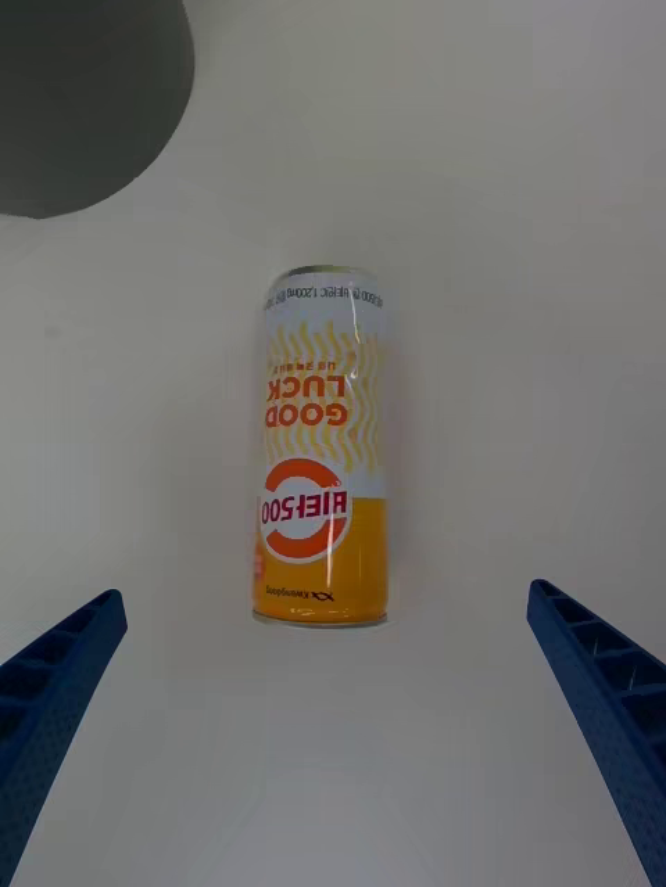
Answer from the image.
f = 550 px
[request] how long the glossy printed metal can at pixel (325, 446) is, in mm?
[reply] Roughly 131 millimeters at its longest.
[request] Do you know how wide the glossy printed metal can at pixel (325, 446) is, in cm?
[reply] 4.5 centimeters, roughly.
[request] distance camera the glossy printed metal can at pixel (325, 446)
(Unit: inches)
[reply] Around 7.6 inches.
